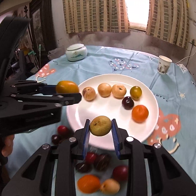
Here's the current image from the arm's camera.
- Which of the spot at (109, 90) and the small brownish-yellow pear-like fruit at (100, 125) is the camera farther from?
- the spot at (109, 90)
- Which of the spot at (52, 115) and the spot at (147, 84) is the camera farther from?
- the spot at (147, 84)
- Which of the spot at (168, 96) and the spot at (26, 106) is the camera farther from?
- the spot at (168, 96)
